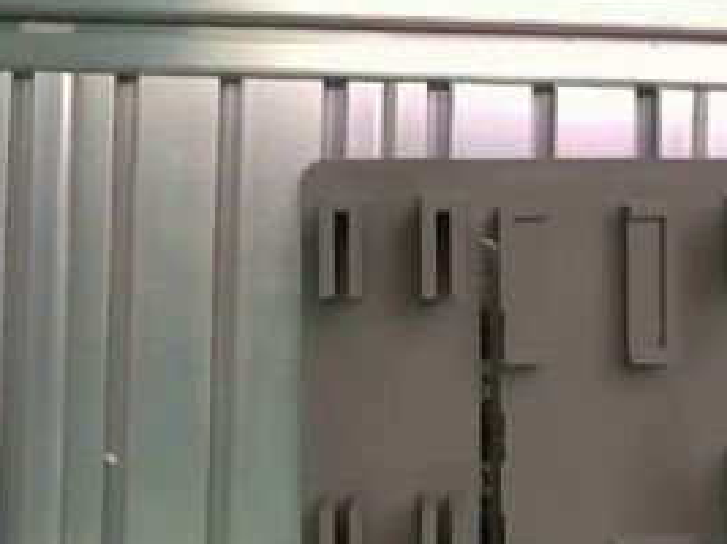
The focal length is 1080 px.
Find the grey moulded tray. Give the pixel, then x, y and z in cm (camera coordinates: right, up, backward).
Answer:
(646, 436), at (10.6, -6.1, -40.4)

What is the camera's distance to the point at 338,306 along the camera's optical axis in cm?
40.6

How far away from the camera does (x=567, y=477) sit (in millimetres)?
407

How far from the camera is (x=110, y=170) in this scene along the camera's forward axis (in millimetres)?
411

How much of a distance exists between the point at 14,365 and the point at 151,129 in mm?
103

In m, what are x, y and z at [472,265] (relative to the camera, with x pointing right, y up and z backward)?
(0.041, 0.003, -0.401)

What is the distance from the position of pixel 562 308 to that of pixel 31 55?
0.221m

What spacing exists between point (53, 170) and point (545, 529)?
22.9 centimetres

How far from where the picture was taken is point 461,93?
0.404 metres

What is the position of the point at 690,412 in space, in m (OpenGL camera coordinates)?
(0.122, -0.052, -0.402)

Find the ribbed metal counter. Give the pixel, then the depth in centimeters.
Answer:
(102, 325), 41.5 centimeters

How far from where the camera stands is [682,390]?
402 mm

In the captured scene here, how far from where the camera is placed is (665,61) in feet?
1.315

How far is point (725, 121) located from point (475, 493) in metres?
0.169

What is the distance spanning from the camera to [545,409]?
405 millimetres

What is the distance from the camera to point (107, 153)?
41.1cm

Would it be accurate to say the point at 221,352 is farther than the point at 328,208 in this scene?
Yes
